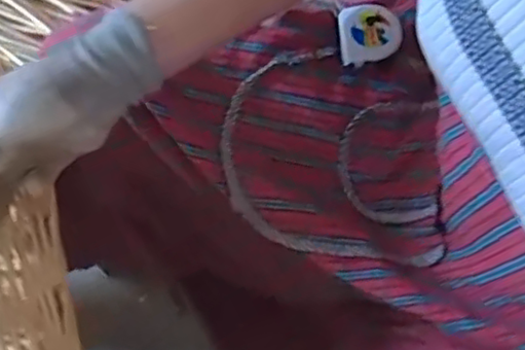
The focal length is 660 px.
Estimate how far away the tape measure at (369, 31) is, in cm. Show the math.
Edges: (338, 34), (402, 34)
Actual size ≈ 5.4 cm
Apparent size = 402 - 338 = 64 px
Depth = focal length × actual size / apparent size = 660 × 5.4 / 64 = 55.7 cm
